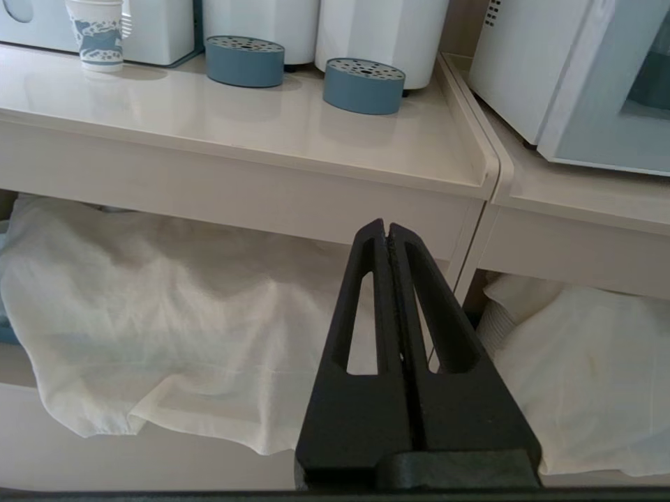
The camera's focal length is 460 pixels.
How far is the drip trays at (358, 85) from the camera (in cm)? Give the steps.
Physical size ≈ 11.3 cm
Edge pixels: (324, 81), (402, 92)
Size in pixels = √((402 − 324)² + (92 − 81)²) = 79 px
Distance from the camera = focal length × physical size / size in pixels = 460 × 11.3 / 79 = 65.8 cm
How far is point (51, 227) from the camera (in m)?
0.793
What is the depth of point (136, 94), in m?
0.579
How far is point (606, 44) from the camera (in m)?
0.486
